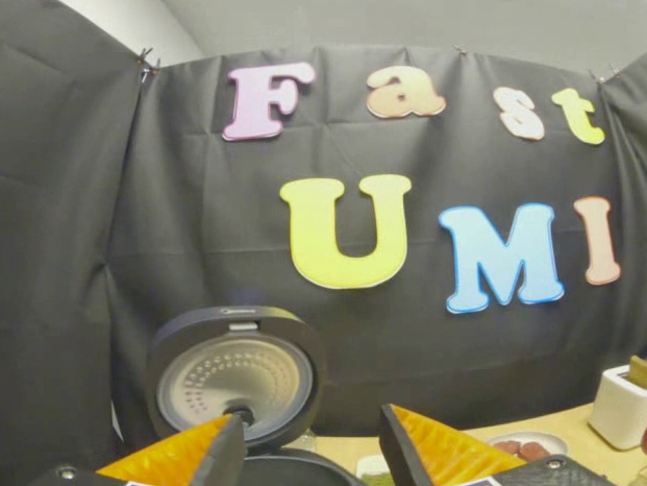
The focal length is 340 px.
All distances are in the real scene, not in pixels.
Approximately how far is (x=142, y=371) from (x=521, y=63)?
1915 mm

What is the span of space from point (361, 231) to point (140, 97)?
103.2 cm

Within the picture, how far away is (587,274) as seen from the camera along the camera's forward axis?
2.660 ft

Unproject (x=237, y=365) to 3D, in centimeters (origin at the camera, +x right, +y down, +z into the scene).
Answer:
(-10.9, 17.7, 38.6)

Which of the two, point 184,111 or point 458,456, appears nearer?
point 458,456

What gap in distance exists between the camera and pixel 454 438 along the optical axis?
105 mm

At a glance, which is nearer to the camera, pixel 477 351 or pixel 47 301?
pixel 47 301

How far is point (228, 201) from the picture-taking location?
3.010ft

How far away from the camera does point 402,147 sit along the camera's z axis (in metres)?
0.943

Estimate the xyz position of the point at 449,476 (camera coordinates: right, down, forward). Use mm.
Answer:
(43, 86, 78)

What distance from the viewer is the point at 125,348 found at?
81.1 centimetres

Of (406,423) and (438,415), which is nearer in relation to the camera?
(406,423)

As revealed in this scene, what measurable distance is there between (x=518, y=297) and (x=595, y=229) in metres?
0.418

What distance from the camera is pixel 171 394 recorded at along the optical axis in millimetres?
349

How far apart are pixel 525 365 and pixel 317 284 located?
0.673m

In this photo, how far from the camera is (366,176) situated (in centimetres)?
92.2

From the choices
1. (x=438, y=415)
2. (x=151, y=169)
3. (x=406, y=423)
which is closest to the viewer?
(x=406, y=423)

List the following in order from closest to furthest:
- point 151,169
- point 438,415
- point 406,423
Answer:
point 406,423, point 438,415, point 151,169

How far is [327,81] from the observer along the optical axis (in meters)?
1.034

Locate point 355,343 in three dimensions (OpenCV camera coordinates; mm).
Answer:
(86, 297, 828)

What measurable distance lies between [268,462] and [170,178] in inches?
35.99

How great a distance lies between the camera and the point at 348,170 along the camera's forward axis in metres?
0.930

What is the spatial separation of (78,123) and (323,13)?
244.1cm
